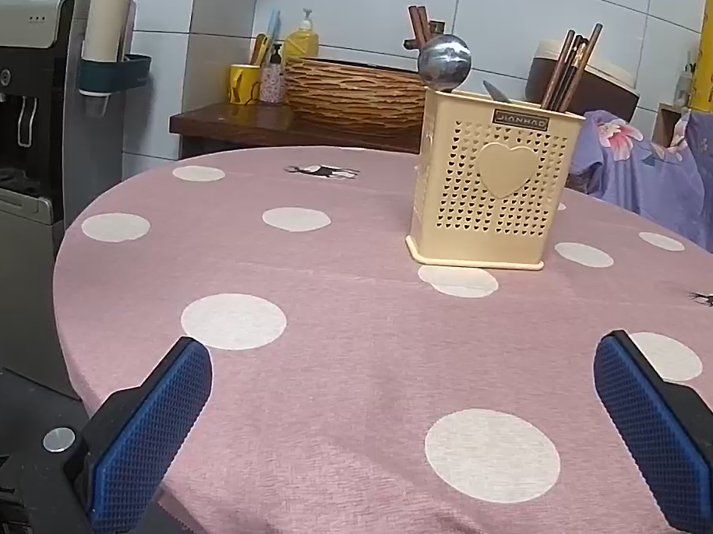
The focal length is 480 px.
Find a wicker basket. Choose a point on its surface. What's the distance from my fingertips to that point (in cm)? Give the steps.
Where the fingertips would meet: at (401, 326), depth: about 13.1 cm
Wicker basket: at (368, 99), depth: about 95.9 cm
Forward = object depth - fingertip depth = 95.9 - 13.1 = 82.8 cm
Right of the fingertips: about -6.9 cm
Down from the fingertips: about -24.4 cm
Straight-line distance = sqrt(forward^2 + right^2 + down^2) = sqrt(82.8^2 + (-6.9)^2 + (-24.4)^2) = 86.6 cm
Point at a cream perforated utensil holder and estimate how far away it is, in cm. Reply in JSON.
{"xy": [494, 166], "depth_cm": 41.4}
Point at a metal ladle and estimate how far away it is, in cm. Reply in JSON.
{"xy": [446, 57], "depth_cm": 39.4}
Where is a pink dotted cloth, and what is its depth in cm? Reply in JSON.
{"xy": [333, 450], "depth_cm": 19.5}
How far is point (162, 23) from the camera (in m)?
0.945
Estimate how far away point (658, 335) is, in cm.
35.3
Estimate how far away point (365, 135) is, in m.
1.003
